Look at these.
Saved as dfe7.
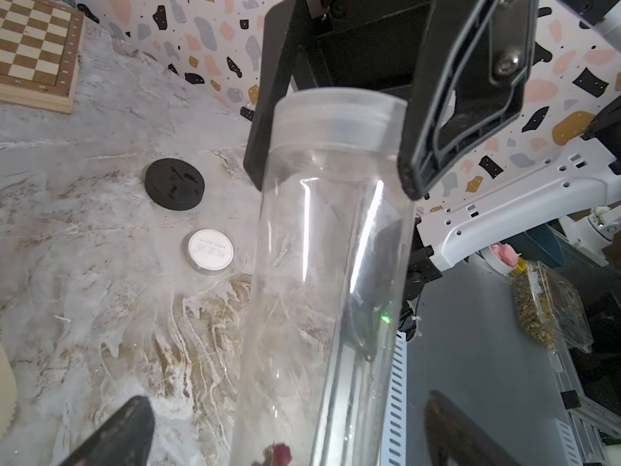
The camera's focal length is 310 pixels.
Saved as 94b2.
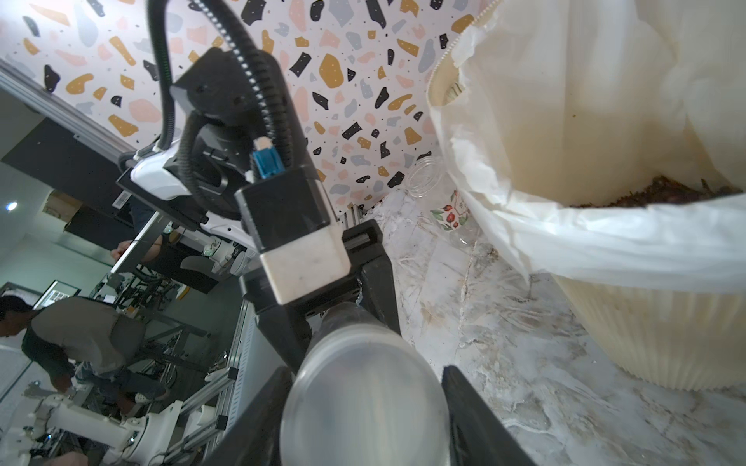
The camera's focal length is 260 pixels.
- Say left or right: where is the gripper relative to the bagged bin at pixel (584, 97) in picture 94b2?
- left
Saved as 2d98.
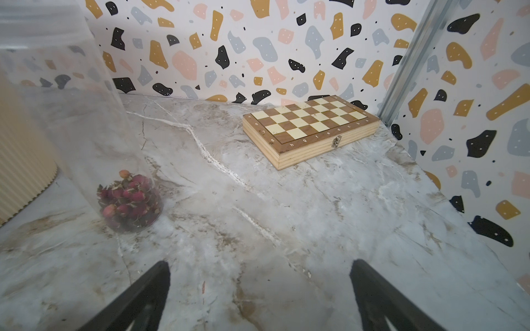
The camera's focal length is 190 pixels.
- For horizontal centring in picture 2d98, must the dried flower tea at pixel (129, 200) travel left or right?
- right
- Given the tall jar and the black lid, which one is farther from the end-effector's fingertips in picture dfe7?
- the black lid
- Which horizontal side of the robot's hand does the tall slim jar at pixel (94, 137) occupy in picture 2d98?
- left
